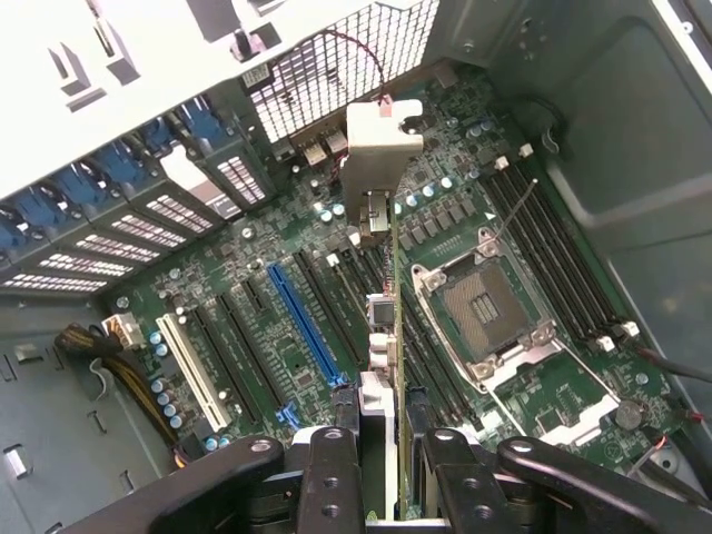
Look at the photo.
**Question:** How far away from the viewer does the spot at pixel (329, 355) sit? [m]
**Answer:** about 0.302 meters

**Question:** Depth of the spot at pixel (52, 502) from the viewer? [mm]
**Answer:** about 190 millimeters

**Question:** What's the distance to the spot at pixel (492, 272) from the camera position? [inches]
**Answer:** about 12.2 inches

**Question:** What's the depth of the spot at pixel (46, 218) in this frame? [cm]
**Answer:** about 19.2 centimeters

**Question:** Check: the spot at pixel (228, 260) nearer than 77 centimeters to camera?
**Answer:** yes

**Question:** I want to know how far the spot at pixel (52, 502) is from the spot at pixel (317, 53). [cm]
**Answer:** about 23.7 centimeters

